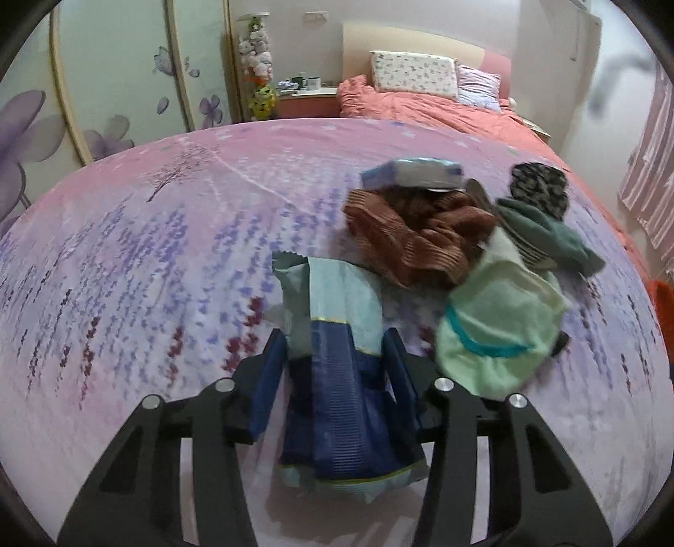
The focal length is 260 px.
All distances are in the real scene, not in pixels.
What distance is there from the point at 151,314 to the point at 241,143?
243 millimetres

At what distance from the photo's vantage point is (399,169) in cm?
13.7

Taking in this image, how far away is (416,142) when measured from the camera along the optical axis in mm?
284

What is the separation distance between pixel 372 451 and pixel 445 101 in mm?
2018

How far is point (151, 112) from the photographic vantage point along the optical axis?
79.3cm

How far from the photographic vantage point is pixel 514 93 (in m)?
1.52

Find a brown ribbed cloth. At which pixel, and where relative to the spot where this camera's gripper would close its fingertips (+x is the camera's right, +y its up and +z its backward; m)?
[416,235], offset (0.042, 0.055, 0.003)

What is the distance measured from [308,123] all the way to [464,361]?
342 millimetres

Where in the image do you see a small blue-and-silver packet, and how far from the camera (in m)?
(412,172), 0.138 m

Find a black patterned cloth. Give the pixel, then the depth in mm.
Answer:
[539, 185], 161 mm

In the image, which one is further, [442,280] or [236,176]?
[236,176]

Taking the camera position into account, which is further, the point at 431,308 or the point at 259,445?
the point at 431,308

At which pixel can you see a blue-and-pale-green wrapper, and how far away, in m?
(337, 336), 0.091 m

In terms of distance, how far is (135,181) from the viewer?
9.83 inches

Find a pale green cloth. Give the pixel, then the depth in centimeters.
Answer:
(497, 328), 11.2 centimeters

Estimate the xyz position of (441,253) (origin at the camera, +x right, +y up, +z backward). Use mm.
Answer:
(52, 10, -119)

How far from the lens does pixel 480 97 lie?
143.3cm

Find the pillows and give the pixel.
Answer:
[421, 71]

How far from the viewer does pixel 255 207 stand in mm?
195

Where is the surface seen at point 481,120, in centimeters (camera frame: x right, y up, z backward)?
(92.8, 98.1, -124.2)

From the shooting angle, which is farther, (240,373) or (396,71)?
(396,71)

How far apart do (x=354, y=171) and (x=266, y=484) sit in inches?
9.56

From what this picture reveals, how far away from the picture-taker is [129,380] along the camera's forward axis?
0.343 ft
